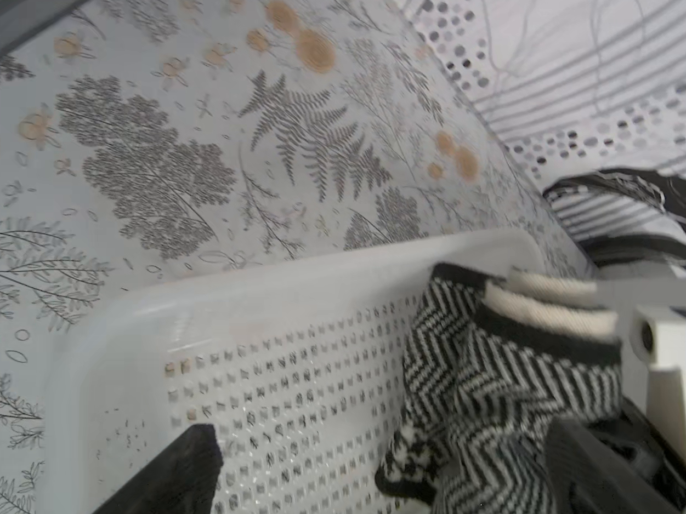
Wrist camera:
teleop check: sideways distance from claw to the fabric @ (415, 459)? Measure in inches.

right: 1.2

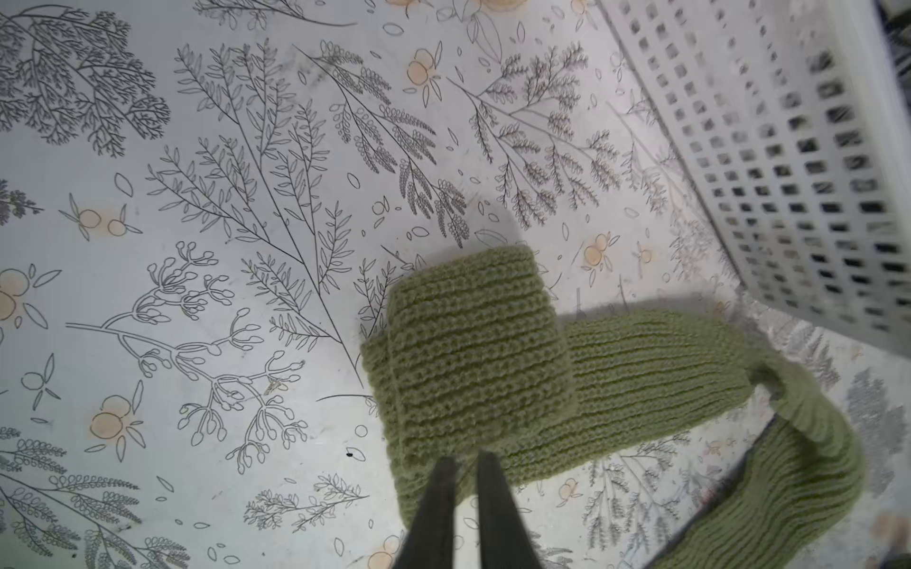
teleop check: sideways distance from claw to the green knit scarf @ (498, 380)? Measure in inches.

right: 0.7

